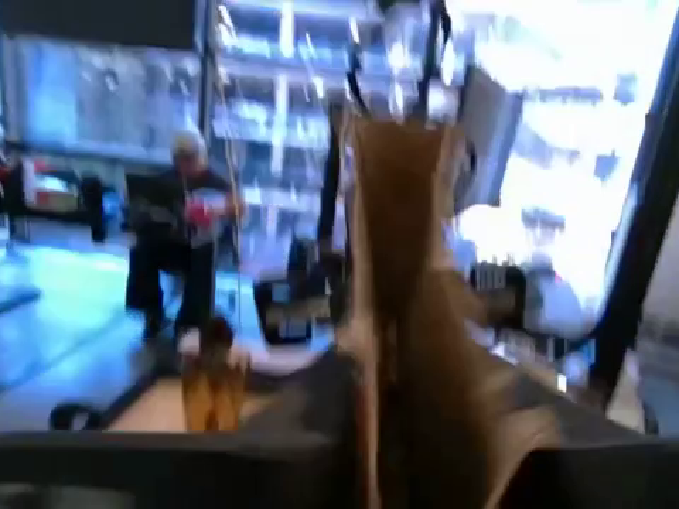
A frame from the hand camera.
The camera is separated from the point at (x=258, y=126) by 3.44 m.
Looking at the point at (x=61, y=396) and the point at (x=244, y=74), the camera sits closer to the point at (x=61, y=396).
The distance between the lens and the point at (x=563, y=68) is 3.08 m.
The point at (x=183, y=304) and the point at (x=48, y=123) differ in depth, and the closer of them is the point at (x=183, y=304).
